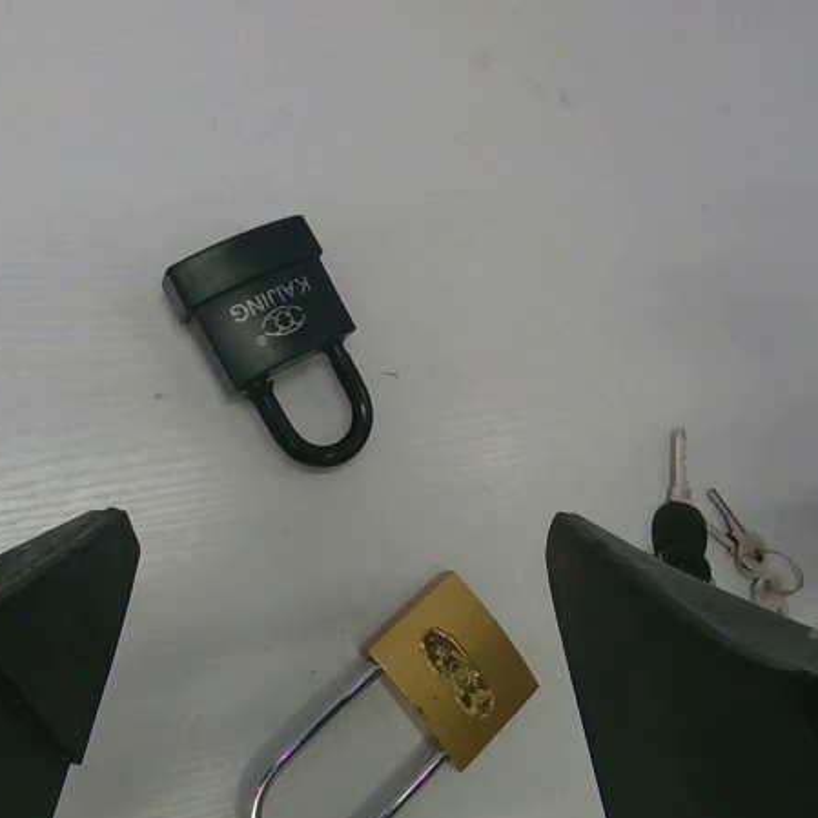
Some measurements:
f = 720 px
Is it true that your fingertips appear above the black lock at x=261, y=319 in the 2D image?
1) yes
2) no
2
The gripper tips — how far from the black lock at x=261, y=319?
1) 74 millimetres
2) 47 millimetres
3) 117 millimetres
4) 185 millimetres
3
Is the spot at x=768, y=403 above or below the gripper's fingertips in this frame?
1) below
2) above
2
